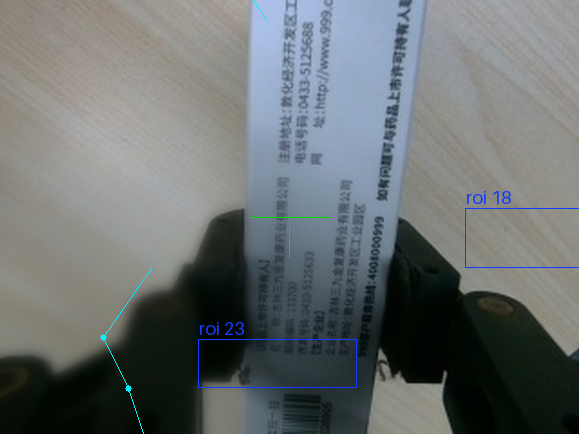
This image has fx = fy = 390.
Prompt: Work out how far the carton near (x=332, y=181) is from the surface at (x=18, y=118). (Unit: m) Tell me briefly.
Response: Approximately 0.146 metres.

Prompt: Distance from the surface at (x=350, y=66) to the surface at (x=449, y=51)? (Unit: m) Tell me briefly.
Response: About 0.109 metres.

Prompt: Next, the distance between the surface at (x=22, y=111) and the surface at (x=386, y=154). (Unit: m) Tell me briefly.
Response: My estimate is 0.152 metres.

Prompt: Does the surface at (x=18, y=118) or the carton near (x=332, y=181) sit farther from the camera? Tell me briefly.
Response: The surface at (x=18, y=118), by depth.

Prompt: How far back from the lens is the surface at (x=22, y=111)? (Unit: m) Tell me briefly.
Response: The depth is 0.153 metres.

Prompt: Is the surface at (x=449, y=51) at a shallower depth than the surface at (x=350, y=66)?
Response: No

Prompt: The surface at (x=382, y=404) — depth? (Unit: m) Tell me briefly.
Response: Roughly 0.205 metres.

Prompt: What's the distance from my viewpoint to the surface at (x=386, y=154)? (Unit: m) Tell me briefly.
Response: 0.074 metres or so.

